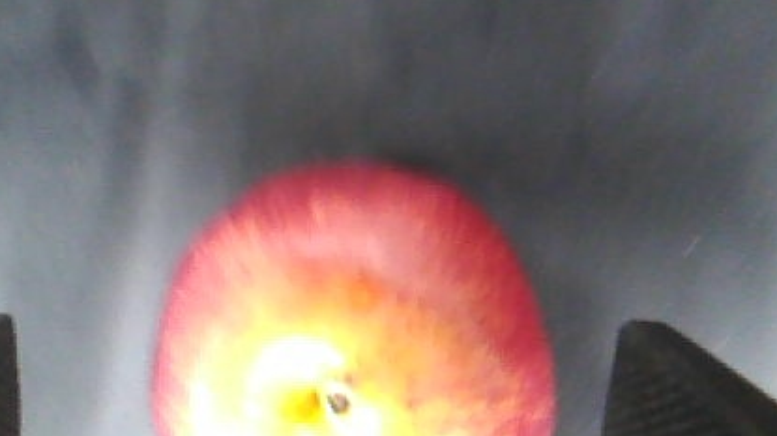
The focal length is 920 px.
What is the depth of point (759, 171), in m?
0.195
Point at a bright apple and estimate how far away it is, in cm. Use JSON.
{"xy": [352, 380], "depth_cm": 14.4}
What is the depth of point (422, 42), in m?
0.213
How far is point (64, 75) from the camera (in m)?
0.229
